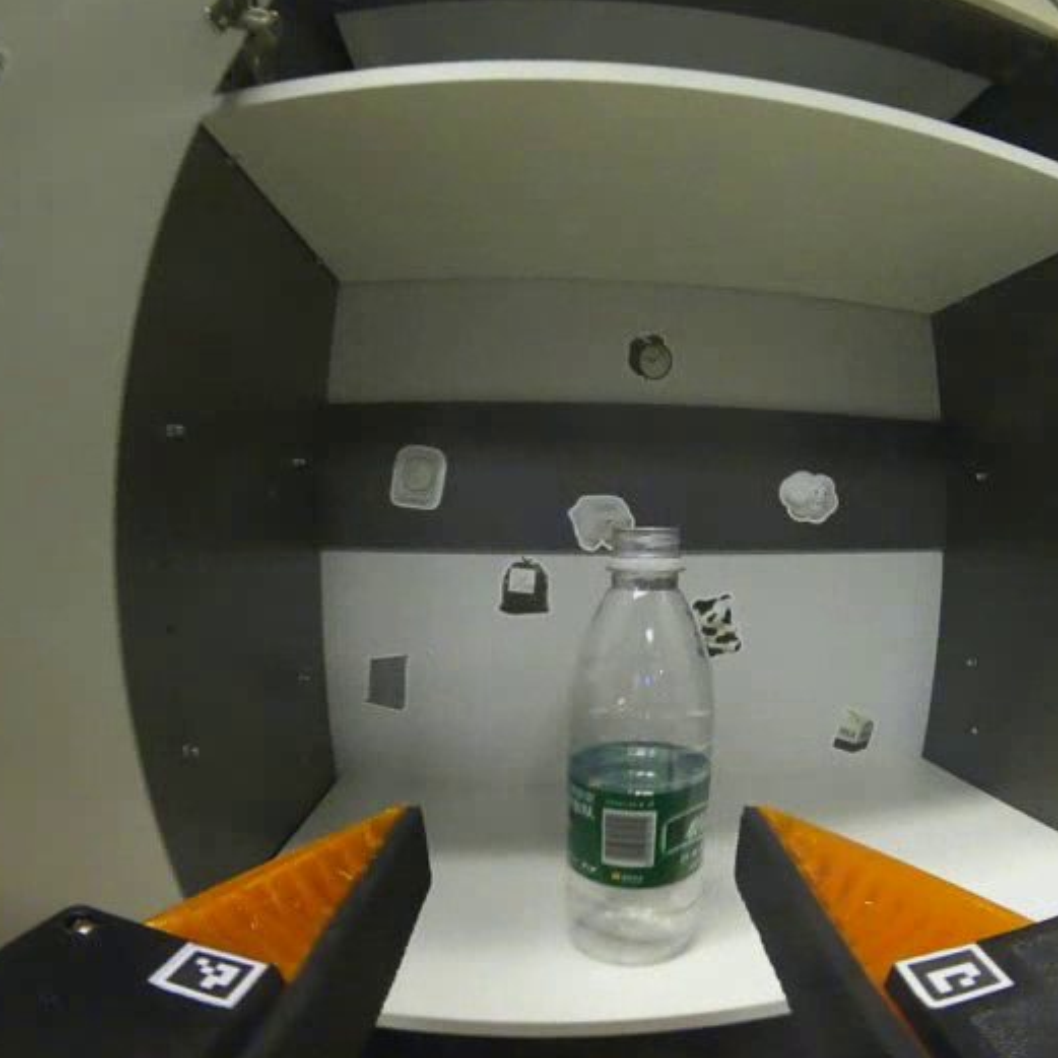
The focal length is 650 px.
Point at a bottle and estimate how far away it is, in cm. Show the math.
Pixel: (638, 683)
Endpoints: (568, 742), (712, 748)
Size in pixels = sqrt((712 - 568)^2 + (748 - 742)^2) = 144 px
Real size: about 5.7 cm
Depth = focal length * real size / size in pixels = 650 * 5.7 / 144 = 25.7 cm
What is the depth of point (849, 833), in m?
0.37
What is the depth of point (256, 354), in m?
0.30
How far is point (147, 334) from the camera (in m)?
0.19
